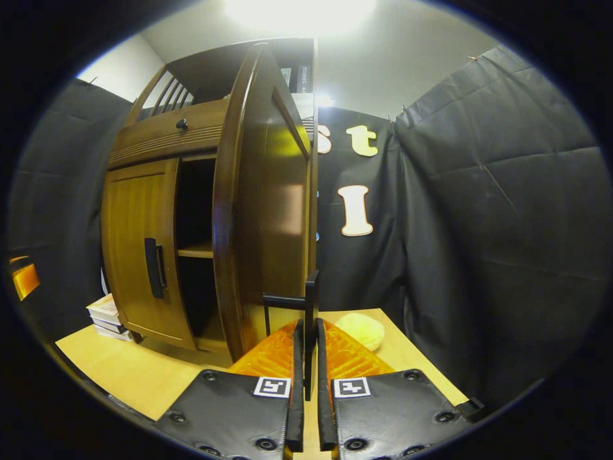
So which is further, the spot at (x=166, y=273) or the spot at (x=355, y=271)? spot at (x=355, y=271)
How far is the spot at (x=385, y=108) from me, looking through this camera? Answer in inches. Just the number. 46.3
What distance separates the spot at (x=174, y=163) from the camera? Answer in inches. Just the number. 12.5
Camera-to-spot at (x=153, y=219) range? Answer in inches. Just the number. 12.3
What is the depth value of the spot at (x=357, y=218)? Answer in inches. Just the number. 42.9
